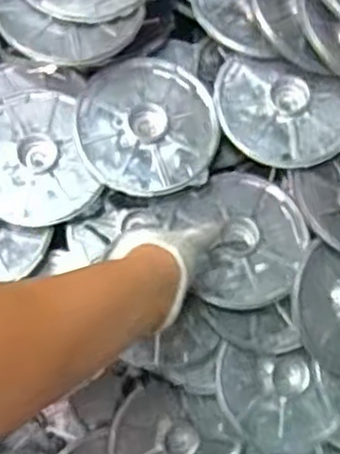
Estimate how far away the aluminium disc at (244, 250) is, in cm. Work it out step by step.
Edges: (219, 174), (268, 306)
Physical span ≈ 13.8 cm
Apparent span = √((268 − 219)² + (306 − 174)²) = 141 px
Focal length ≈ 730 px
Distance = focal length × physical span / apparent span = 730 × 13.8 / 141 = 71.4 cm
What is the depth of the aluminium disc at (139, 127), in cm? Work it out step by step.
Edges: (76, 128), (220, 128)
Physical span ≈ 14.2 cm
Apparent span = 220 − 76 = 144 px
Distance = focal length × physical span / apparent span = 730 × 14.2 / 144 = 72.0 cm
